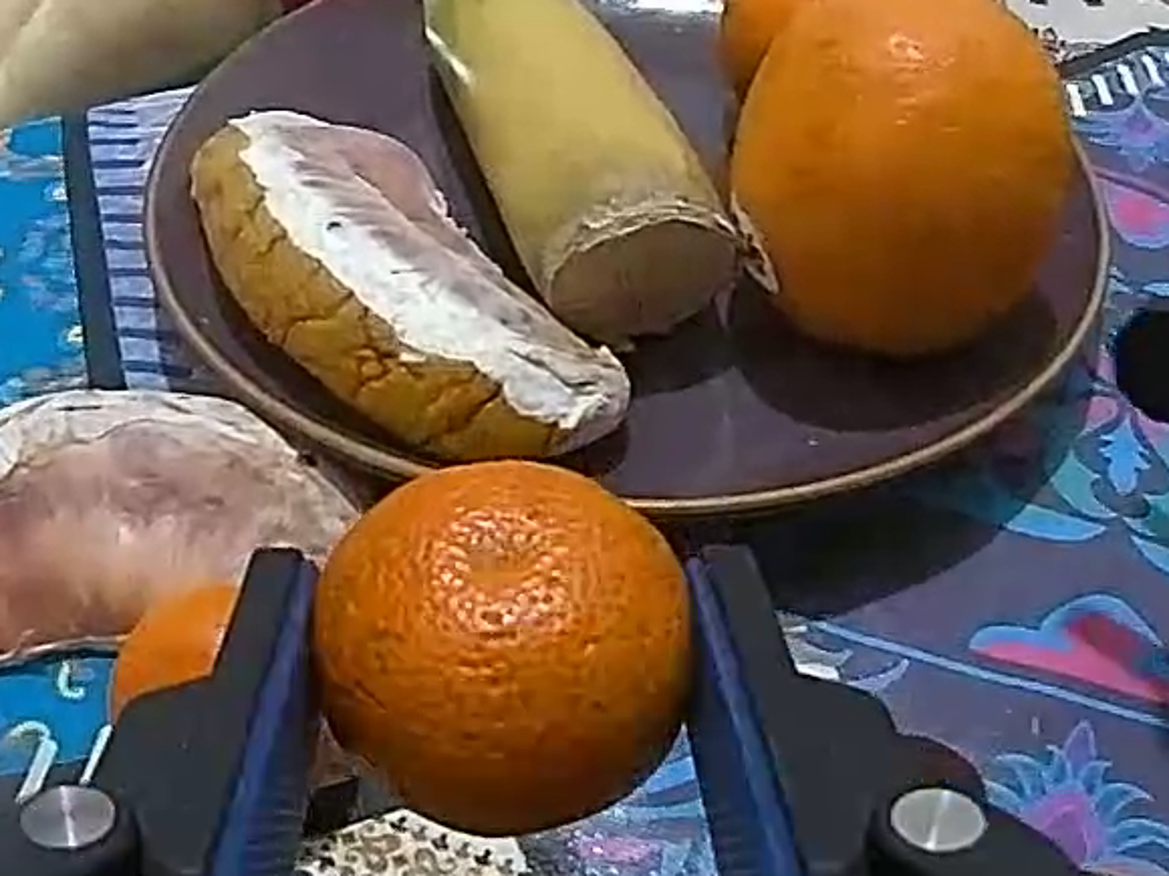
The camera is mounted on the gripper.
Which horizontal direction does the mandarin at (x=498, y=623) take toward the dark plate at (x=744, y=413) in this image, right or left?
Right

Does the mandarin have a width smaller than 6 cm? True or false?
True

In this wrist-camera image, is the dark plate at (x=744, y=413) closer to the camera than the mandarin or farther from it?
Farther

